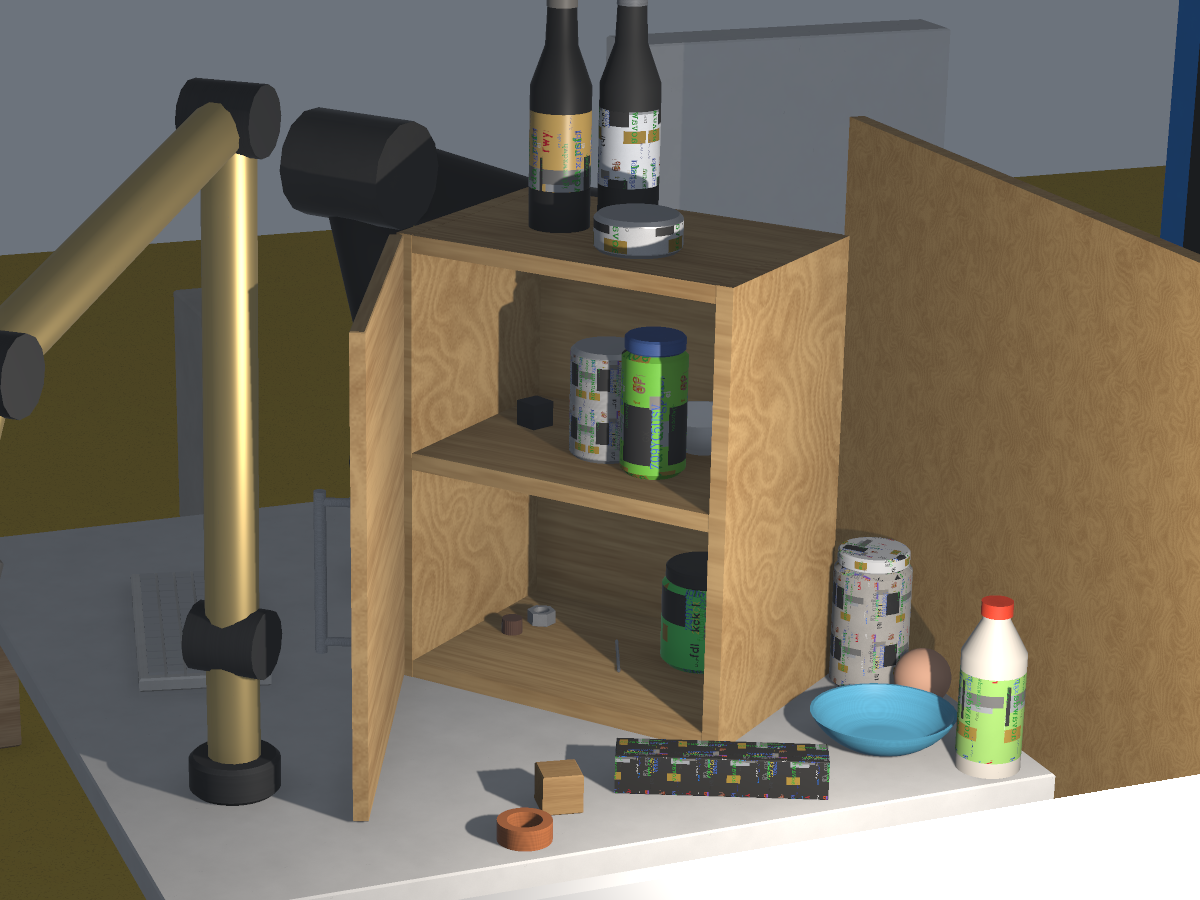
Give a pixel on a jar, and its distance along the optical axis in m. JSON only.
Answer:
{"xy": [870, 610], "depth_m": 2.853}

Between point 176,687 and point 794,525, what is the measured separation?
63.0cm

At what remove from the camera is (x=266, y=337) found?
249.65 inches

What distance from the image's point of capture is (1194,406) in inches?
114.98

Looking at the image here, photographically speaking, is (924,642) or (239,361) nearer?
(239,361)

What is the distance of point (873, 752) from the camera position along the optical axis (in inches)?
107.08

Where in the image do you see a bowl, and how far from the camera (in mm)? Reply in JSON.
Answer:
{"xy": [883, 718], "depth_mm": 2814}

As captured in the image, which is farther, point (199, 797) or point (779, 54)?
point (779, 54)

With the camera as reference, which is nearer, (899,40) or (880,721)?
(880,721)

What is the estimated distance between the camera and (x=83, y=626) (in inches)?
118.98

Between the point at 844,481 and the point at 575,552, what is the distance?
69.6cm

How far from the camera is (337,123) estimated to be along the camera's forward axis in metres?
2.911

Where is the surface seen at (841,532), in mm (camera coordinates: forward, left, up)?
(3689, -307, -105)

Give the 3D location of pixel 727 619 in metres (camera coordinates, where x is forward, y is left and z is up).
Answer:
(2.710, -0.119, -0.158)

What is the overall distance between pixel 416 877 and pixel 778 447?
556 millimetres

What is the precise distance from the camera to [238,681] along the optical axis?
2592 mm

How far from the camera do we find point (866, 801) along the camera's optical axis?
2648 millimetres

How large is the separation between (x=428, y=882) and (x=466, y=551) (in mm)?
544

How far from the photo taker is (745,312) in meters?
2.631
